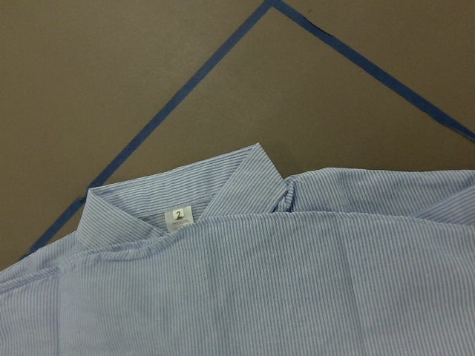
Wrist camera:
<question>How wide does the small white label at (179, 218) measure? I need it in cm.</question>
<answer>1.6 cm</answer>
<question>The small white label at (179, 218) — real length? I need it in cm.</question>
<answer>2.4 cm</answer>
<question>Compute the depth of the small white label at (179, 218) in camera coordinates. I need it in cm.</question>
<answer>29.8 cm</answer>
